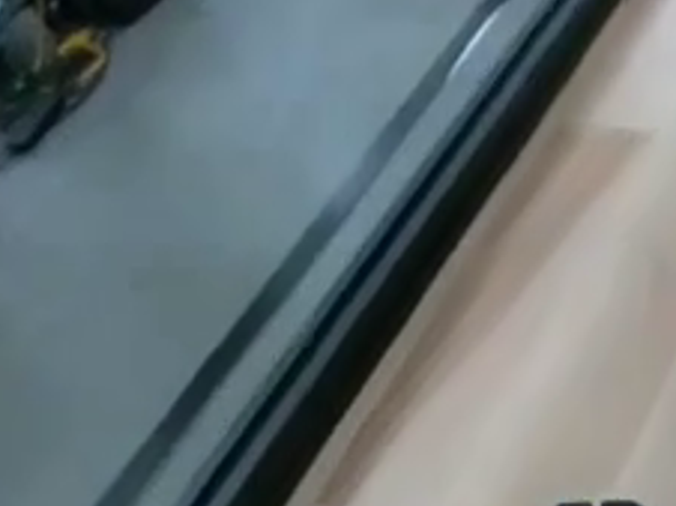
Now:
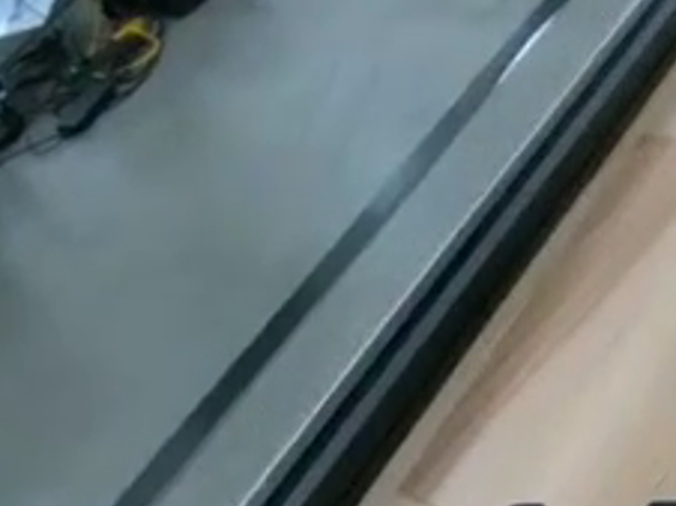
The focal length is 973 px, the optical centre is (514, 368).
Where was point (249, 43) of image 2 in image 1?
[197, 50]
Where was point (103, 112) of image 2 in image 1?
[51, 127]
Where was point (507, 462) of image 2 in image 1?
[422, 464]
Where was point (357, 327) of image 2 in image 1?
hidden
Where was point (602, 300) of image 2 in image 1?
[517, 296]
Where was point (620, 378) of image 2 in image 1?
[534, 374]
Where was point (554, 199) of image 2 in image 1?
[468, 196]
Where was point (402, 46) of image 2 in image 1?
[350, 45]
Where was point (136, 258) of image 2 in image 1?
[92, 274]
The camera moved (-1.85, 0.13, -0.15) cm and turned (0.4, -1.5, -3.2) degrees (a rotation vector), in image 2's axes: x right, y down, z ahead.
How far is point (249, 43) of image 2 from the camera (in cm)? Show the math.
In image 1: (197, 50)
Lens distortion: small
Corrected for the turn = (197, 50) rotated by (-0.4, 1.5, 3.2) degrees = (243, 44)
Disparity in x = 243 - 249 = -6 px, too small to triangulate
Depth by eye: about 253.6 cm
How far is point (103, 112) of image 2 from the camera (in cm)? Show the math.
In image 1: (51, 127)
Lens distortion: small
Corrected for the turn = (51, 127) rotated by (-0.4, 1.5, 3.2) degrees = (96, 113)
Disparity in x = 96 - 103 = -7 px, too small to triangulate
Depth by eye: about 256.4 cm
